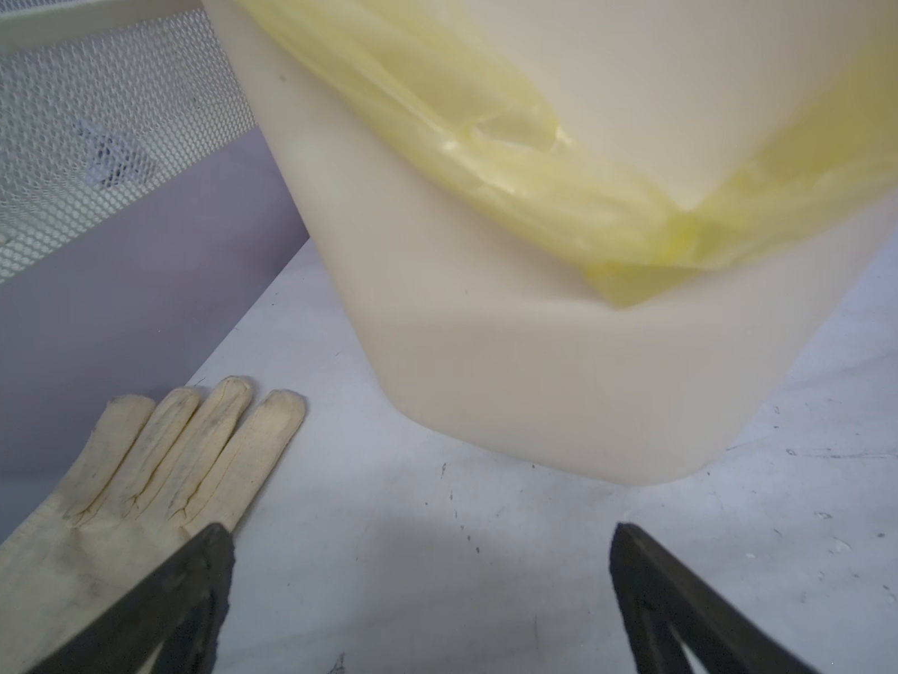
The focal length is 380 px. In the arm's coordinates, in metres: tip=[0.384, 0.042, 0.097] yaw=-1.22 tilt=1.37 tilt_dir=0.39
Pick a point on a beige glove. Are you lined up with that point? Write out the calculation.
Beige glove: pixel (175, 467)
Going straight down, the gripper lands at: (458, 651)
Offset right in the image ≈ -0.154 m
Offset up in the image ≈ 0.084 m
Image right, in the arm's axes = (cos(yaw), sin(yaw)) = (cos(-1.22), sin(-1.22)) = (0.344, -0.939)
Image up, in the arm's axes = (-sin(yaw), cos(yaw)) = (0.939, 0.344)
Move = offset right · image right + offset up · image up = -0.154 · (0.344, -0.939) + 0.084 · (0.939, 0.344) = (0.026, 0.174) m
Goal = tip + move = (0.384, 0.042) + (0.026, 0.174) = (0.410, 0.216) m
Distance to move = √(0.026² + 0.174²) = 0.176 m
Lined up (within 0.02 m)? 0.176 ≥ 0.02, so no
